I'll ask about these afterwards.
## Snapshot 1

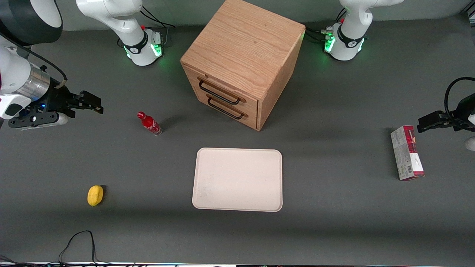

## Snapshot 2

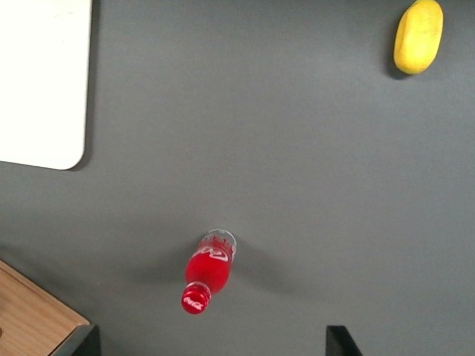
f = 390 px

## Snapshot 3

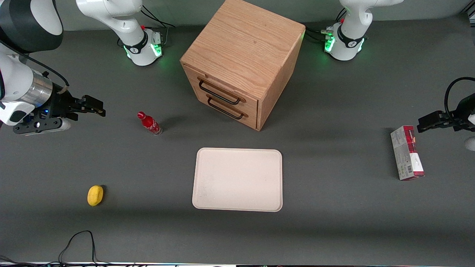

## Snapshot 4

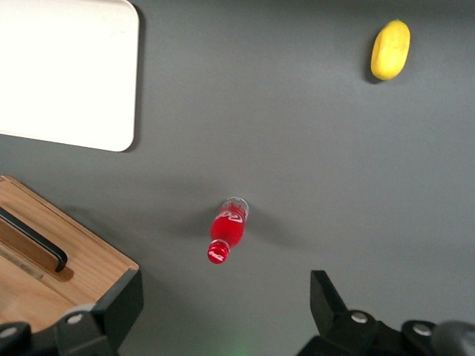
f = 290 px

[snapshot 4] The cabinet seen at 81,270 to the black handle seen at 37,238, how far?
3.7 in
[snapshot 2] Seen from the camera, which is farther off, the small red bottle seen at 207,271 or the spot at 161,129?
the spot at 161,129
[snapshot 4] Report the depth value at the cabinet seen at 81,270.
20.3 in
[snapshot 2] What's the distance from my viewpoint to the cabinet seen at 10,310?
20.6 in
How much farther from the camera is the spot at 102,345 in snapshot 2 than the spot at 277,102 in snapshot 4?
3.6 in
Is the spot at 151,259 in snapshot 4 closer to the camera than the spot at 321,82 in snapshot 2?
no
